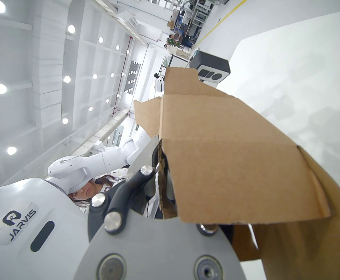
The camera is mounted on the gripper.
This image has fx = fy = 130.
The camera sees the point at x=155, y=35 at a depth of 534.9cm.
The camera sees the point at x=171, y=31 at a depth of 438.4cm.
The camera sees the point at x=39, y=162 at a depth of 377.1cm.
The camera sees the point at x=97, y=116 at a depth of 598.8cm.
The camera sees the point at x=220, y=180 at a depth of 6.4cm.
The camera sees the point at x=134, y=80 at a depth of 621.8cm.
